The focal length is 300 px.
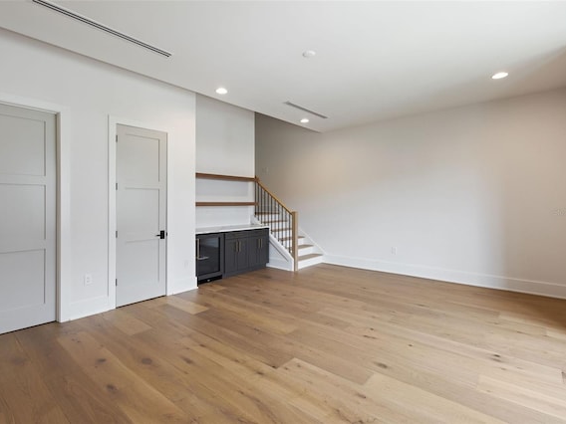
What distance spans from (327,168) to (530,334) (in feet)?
14.9

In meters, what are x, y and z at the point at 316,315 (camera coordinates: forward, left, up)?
(3.65, -0.40, -1.24)

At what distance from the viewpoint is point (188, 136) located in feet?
15.0

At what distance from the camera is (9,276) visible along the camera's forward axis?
2.95 m

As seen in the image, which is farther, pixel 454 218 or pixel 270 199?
pixel 270 199

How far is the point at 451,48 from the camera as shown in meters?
3.17

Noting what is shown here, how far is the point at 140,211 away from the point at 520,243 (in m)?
5.59

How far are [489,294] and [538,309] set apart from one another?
65 centimetres

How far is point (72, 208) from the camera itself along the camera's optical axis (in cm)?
332

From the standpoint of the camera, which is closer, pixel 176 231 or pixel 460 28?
pixel 460 28

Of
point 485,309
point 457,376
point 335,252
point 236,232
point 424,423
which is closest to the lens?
point 424,423

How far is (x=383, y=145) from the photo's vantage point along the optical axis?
6.06 metres

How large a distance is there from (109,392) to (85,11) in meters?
3.03

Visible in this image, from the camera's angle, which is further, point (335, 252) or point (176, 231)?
point (335, 252)

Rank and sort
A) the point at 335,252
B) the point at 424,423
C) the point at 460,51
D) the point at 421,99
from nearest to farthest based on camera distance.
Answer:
1. the point at 424,423
2. the point at 460,51
3. the point at 421,99
4. the point at 335,252

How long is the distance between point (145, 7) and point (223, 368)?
9.91 ft

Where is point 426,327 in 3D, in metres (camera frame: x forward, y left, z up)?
(3.35, -1.56, -1.26)

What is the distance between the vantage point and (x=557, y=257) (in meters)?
4.50

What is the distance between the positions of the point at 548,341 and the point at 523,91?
11.2ft

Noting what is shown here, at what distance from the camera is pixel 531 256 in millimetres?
4654

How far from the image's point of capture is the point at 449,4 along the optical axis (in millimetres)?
2479

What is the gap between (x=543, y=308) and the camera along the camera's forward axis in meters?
4.04

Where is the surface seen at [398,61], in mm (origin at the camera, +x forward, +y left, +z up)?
(3428, -1279, 1686)
